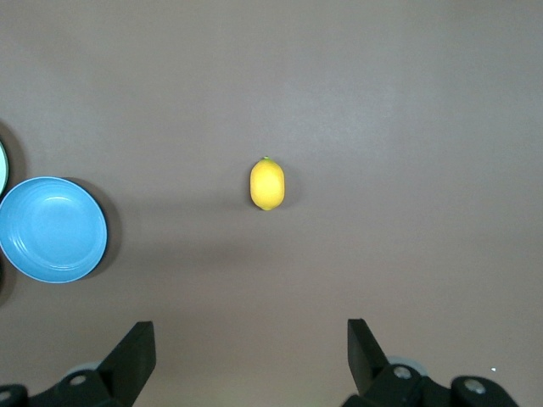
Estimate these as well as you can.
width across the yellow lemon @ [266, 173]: 0.056m
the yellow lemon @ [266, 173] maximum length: 0.090m
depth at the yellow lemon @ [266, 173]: 0.547m
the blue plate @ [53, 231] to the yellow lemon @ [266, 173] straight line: 0.418m
